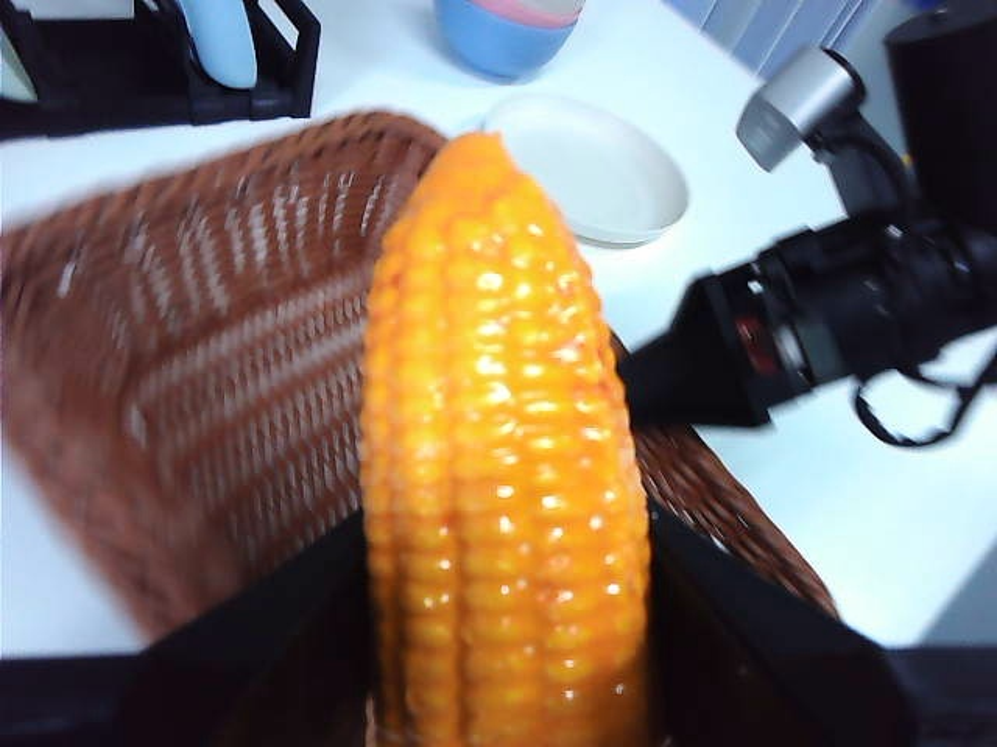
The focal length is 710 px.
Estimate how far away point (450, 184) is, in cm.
10.8
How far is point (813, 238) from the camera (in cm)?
27.3
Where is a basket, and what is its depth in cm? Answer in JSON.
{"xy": [201, 344], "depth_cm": 33.0}
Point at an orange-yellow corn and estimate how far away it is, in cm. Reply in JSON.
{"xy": [500, 467], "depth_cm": 9.3}
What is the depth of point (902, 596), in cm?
47.7
